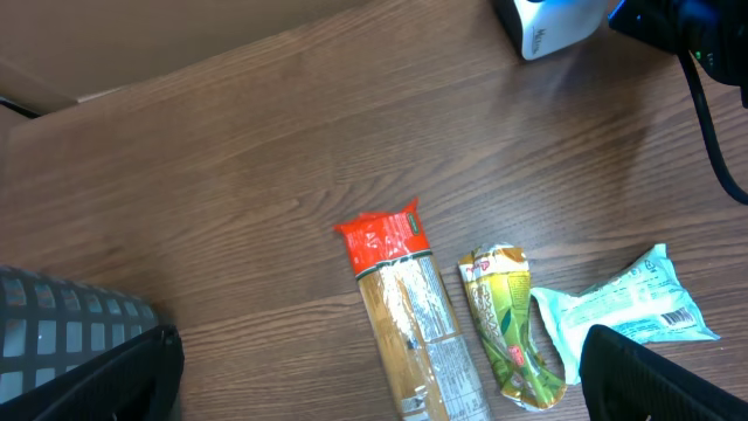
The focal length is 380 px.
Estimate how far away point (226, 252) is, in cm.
46.0
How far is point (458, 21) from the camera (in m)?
0.478
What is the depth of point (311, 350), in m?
0.403
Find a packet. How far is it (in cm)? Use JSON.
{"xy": [643, 304], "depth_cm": 32.3}
